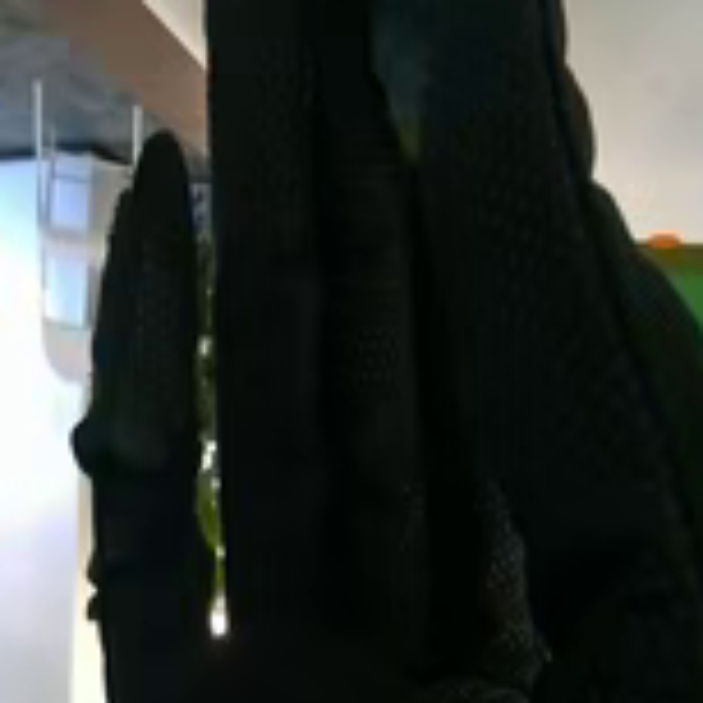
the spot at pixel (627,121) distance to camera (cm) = 16
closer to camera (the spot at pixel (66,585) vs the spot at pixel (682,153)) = spot at pixel (682,153)
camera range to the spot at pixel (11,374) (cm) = 260
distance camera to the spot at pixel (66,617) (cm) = 249
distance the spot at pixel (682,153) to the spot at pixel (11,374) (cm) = 307
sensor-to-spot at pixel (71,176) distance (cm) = 257
